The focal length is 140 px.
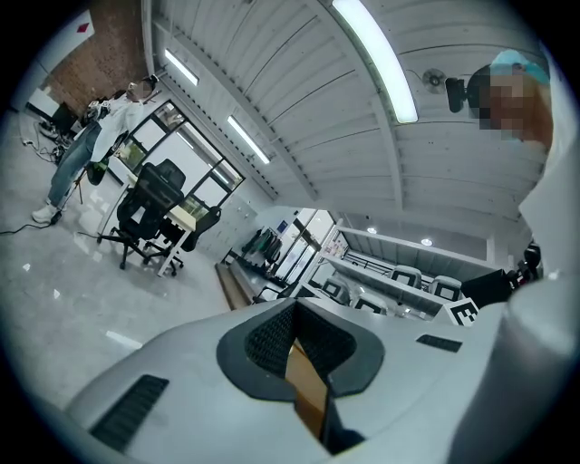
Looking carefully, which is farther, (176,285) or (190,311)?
(176,285)

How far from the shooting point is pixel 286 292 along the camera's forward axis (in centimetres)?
212.9

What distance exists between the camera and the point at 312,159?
2466 millimetres

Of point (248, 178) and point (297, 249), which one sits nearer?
point (248, 178)

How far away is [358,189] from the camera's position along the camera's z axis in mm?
2402

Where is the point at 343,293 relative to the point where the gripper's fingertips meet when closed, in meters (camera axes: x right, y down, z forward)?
(0.569, 0.654, 1.356)

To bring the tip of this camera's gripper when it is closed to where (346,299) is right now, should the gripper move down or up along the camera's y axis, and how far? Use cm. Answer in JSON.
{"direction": "down", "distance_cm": 75.9}

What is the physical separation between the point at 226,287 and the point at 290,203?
2947 millimetres

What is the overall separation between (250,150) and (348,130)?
2816 millimetres

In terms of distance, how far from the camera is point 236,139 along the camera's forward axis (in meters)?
3.219

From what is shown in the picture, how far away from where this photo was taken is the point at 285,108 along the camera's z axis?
1751mm

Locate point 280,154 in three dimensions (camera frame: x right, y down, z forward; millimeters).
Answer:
(-252, -1563, 2542)

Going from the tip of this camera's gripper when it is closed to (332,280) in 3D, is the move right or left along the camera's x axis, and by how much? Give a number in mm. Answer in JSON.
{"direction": "right", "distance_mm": 482}

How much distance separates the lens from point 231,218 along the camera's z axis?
3677mm

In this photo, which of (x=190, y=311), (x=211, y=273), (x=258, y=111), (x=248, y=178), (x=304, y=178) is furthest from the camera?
(x=248, y=178)

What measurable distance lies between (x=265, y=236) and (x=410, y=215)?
3859 millimetres

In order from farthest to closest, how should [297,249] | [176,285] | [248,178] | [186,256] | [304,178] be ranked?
[297,249] → [248,178] → [304,178] → [186,256] → [176,285]

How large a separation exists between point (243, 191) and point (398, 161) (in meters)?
4.048

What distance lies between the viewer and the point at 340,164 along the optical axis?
7.144 ft

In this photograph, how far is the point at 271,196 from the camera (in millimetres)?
4698

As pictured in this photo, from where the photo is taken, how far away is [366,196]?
238.4 centimetres

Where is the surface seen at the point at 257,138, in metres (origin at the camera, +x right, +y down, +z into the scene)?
(-0.817, -2.185, 2.780)

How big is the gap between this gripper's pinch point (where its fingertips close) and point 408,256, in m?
1.777

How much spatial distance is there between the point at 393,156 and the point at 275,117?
6.609 ft

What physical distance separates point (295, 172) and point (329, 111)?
1.495m

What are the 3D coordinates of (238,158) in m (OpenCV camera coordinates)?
(-1.654, -2.264, 3.745)

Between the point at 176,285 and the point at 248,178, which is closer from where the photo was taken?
the point at 176,285
